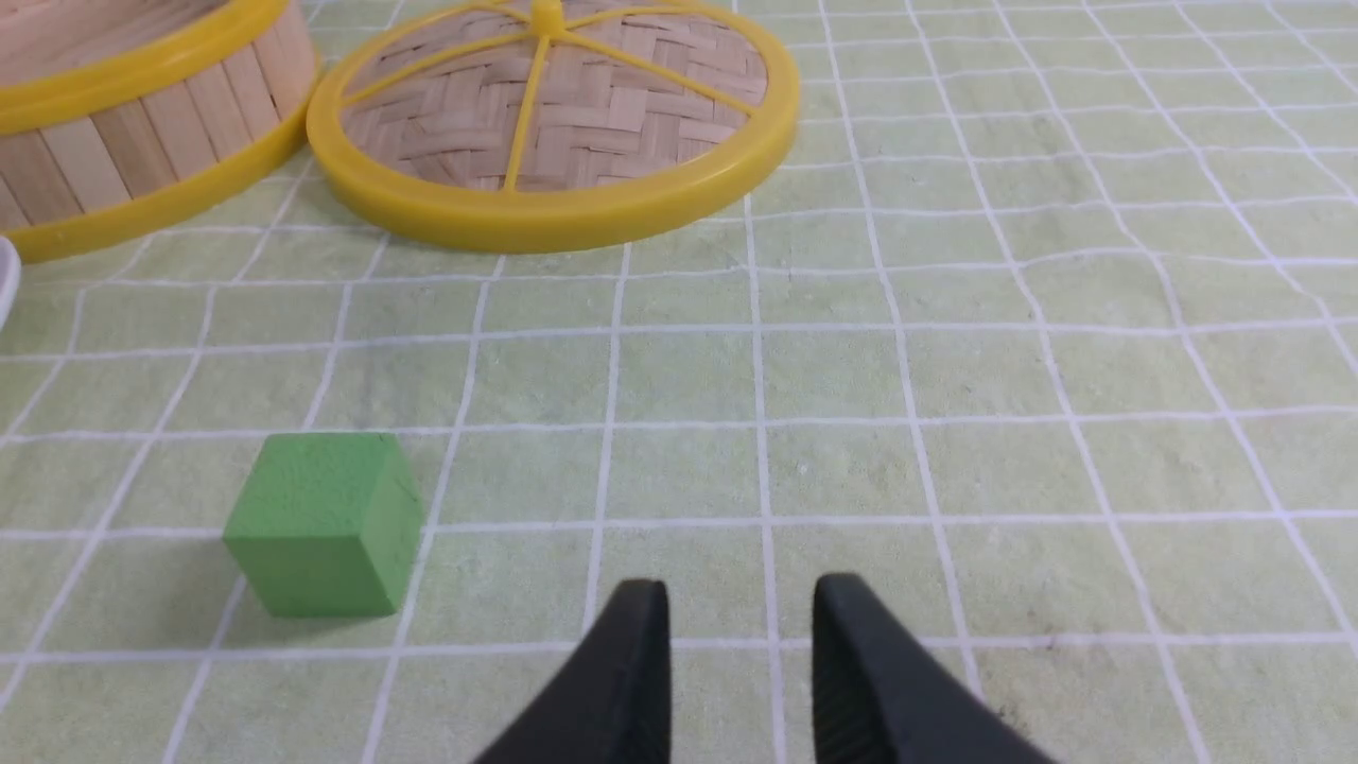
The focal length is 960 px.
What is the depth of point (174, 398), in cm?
32.6
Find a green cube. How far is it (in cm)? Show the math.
Location: (318, 521)
Edges: (226, 525), (422, 525)
Apparent size = 422 - 226 = 196 px
Actual size ~ 5.2 cm
Depth = focal length * actual size / apparent size = 960 * 5.2 / 196 = 25.5 cm
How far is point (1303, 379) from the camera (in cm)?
31.8
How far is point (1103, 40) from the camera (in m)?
0.523
